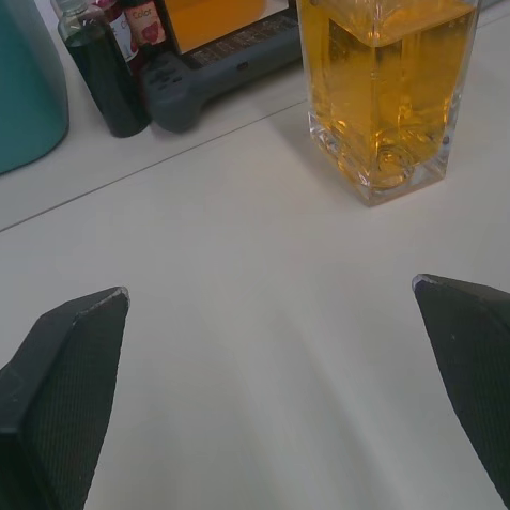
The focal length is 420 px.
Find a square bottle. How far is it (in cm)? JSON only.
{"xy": [388, 96], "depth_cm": 20.2}
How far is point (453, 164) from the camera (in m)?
0.249
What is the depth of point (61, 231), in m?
0.299
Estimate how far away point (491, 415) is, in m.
0.072
